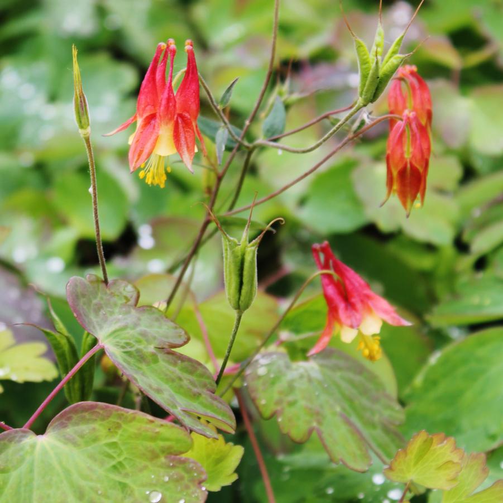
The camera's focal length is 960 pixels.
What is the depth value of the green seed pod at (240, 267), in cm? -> 22.5cm
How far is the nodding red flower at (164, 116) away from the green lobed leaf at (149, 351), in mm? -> 56mm
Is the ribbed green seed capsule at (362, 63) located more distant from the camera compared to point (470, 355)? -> no
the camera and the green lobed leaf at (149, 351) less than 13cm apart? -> no
